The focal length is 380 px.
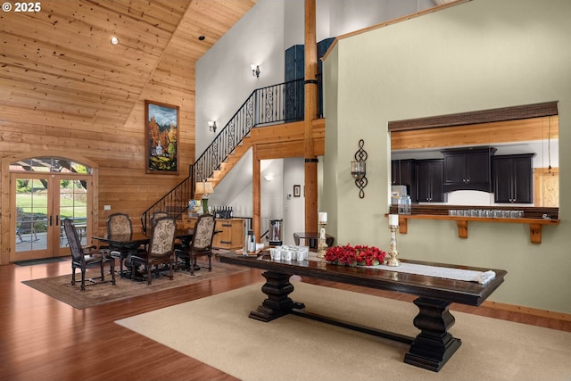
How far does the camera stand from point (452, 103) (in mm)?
5164

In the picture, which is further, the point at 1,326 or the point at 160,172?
the point at 160,172

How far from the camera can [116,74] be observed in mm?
8461

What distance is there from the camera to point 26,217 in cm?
851

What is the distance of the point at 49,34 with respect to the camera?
709 cm

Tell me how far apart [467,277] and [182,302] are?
3.52 meters

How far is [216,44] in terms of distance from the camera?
39.4 ft

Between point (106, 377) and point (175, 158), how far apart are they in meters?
9.08

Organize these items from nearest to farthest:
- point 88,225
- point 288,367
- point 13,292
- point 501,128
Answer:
point 288,367 → point 13,292 → point 501,128 → point 88,225

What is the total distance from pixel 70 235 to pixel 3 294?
123 cm

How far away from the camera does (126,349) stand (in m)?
3.58

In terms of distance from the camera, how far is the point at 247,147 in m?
9.39

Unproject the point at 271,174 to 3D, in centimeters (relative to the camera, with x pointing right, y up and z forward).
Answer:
(-38, 44, 1057)

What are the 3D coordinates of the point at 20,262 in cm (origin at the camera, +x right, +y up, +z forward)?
(-571, -155, 825)

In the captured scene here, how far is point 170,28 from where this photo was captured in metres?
8.21

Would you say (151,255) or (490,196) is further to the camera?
(490,196)

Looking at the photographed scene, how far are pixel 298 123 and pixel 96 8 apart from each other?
440cm

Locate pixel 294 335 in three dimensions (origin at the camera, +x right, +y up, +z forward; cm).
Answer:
(10, -148, 390)

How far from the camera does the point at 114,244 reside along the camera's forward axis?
6.34 m

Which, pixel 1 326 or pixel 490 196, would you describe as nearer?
pixel 1 326

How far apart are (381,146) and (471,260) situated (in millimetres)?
2023

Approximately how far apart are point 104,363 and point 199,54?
10.6 metres

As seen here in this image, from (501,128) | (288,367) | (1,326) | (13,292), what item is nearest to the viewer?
(288,367)
